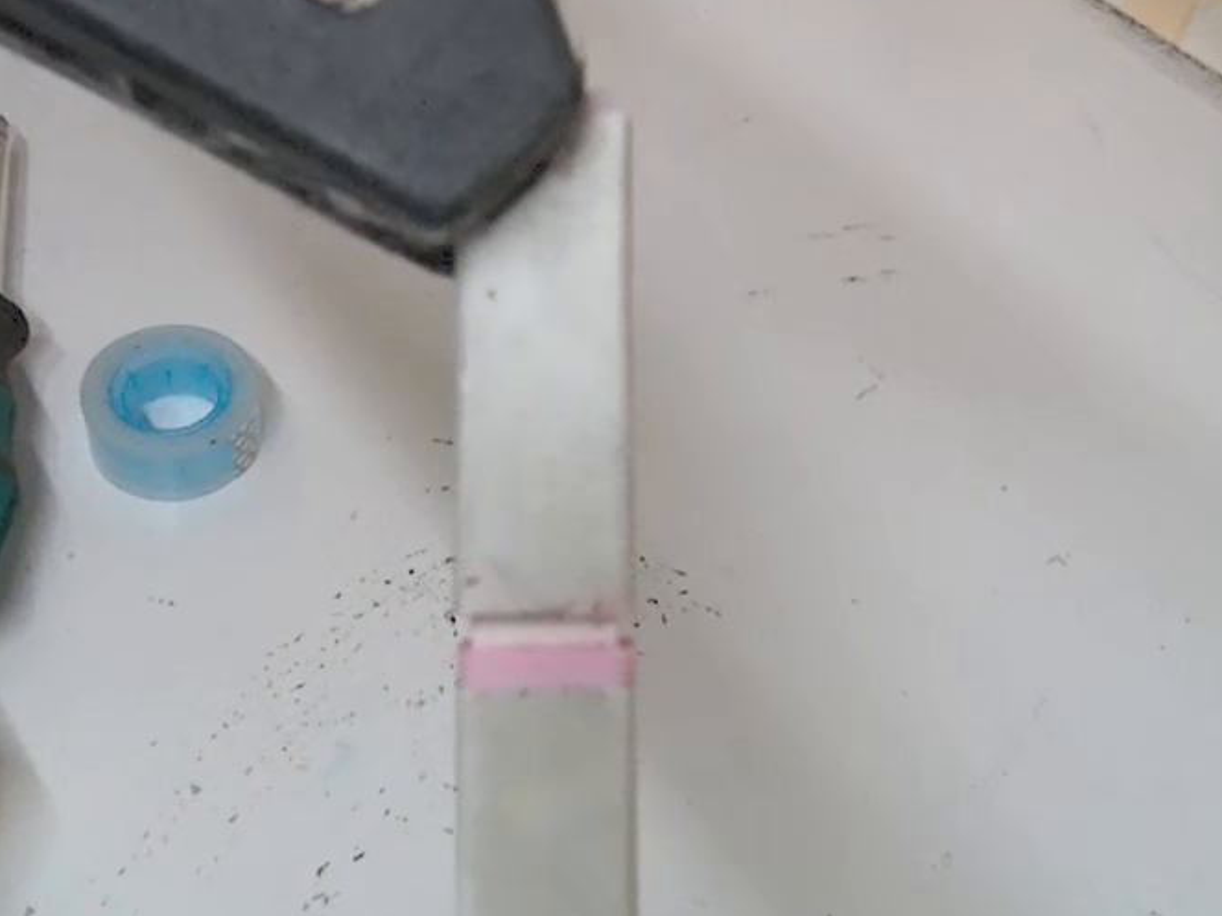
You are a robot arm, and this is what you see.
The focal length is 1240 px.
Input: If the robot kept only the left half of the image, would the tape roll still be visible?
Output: Yes
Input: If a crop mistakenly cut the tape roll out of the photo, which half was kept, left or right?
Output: Right
